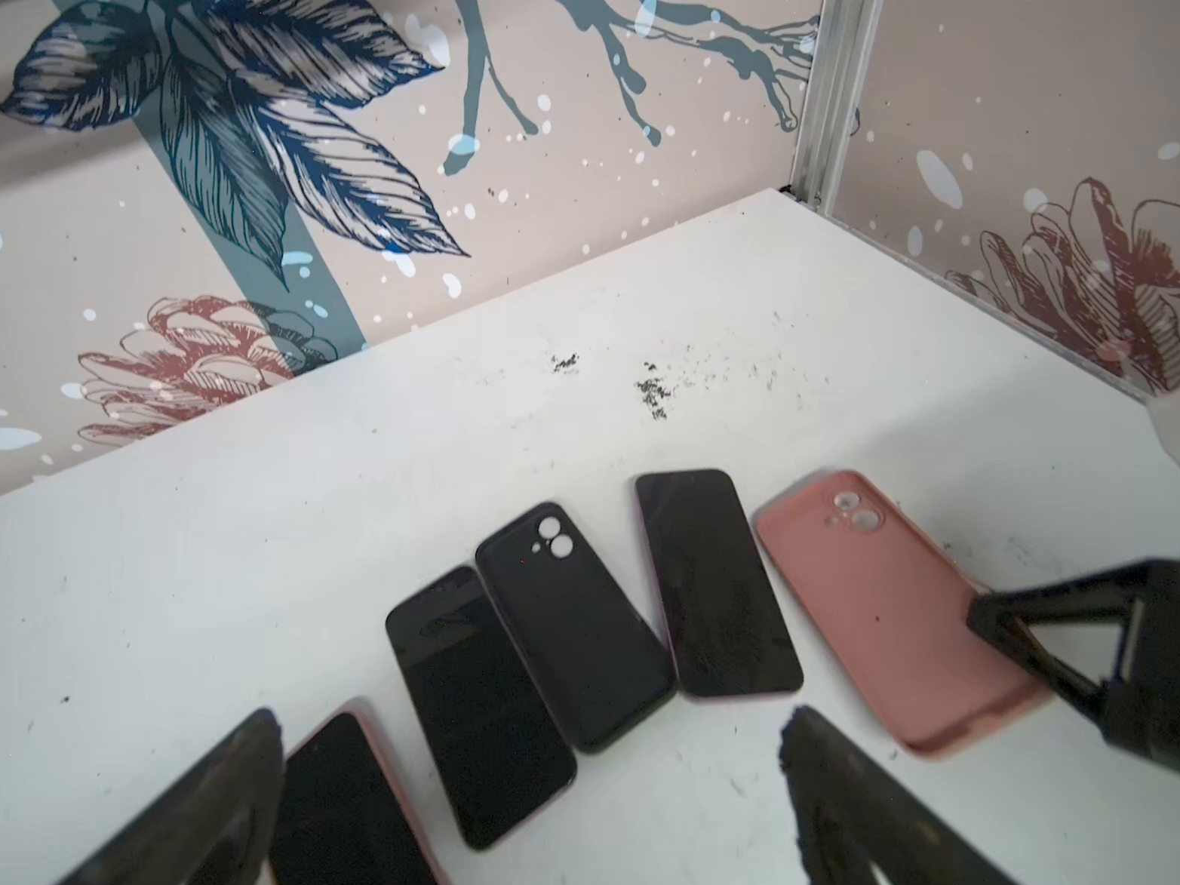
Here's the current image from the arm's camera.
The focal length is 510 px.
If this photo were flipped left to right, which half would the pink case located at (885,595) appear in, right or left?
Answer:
Left
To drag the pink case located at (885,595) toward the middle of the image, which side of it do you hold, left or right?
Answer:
Left
